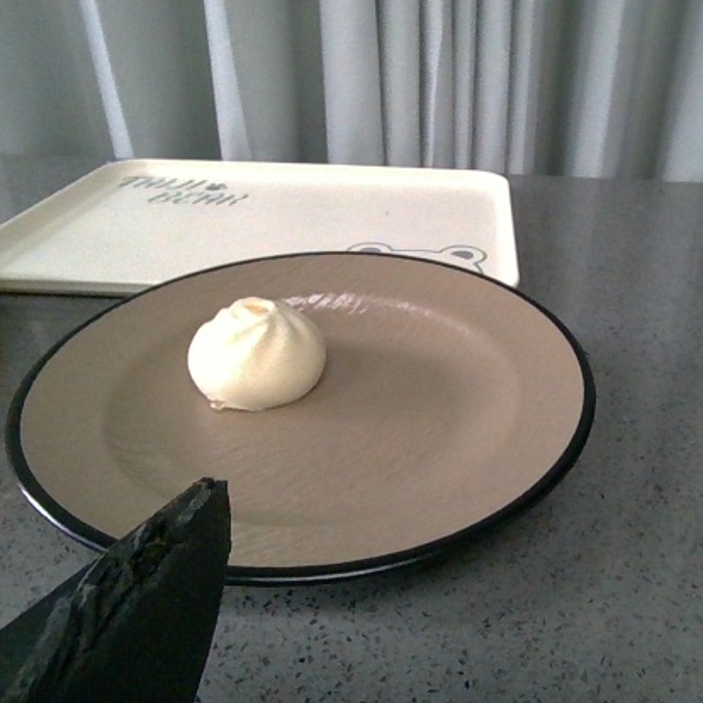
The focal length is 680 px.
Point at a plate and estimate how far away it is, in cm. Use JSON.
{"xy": [447, 411], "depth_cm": 29.3}
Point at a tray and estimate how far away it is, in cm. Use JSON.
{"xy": [146, 221], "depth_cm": 55.1}
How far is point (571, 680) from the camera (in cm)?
21.1
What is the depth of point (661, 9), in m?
0.630
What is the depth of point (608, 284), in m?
0.468
